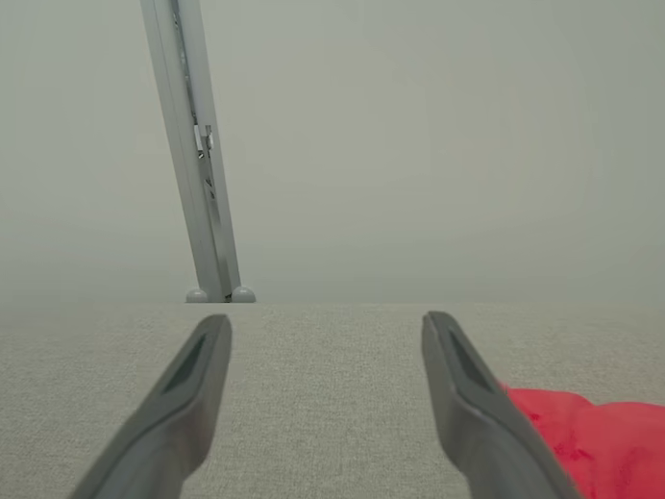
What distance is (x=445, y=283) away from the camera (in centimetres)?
71.6

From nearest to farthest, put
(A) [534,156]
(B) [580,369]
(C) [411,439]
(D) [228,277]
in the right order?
(C) [411,439] → (B) [580,369] → (A) [534,156] → (D) [228,277]

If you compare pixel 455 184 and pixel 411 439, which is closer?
pixel 411 439

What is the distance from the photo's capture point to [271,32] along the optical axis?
0.611 meters

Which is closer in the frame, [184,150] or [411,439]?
[411,439]

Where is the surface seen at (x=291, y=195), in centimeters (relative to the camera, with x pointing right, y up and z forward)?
(-6.2, 7.8, 69.2)

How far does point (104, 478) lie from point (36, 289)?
2.812ft

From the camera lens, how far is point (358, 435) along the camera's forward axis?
0.291m

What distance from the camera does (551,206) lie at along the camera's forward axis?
25.70 inches

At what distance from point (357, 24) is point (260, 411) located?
0.491 metres

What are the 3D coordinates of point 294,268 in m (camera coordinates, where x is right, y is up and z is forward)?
(-0.062, -0.031, 0.738)

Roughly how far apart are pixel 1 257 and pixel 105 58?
39.0 centimetres

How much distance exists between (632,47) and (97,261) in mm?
811

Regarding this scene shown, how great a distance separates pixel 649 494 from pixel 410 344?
188 millimetres

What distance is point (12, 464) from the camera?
0.276 metres

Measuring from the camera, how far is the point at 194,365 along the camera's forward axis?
0.306 feet

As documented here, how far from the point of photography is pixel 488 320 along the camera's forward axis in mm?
420

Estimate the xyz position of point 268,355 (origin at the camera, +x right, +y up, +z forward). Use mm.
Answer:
(-52, -85, 376)

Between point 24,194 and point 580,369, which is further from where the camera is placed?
point 24,194

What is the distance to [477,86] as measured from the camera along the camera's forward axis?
607 millimetres

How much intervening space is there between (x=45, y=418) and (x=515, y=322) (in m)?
0.374

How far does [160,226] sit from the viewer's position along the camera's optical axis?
72.1 cm

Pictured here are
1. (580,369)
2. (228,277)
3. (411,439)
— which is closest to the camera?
(411,439)
